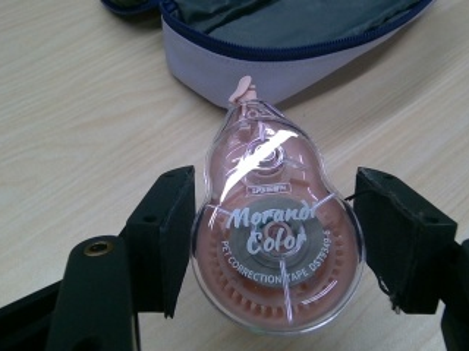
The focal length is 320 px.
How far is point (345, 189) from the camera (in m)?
0.171
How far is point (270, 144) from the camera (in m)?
0.090
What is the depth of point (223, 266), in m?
0.079
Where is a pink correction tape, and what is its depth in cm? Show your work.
Pixel: (277, 249)
Opposite edges: (192, 253), (324, 178)
Apparent span = sqrt((324 - 192)^2 + (253 - 178)^2) = 152 px
True span ≈ 4.0 cm
Depth = focal length * true span / apparent span = 320 * 4.0 / 152 = 8.4 cm
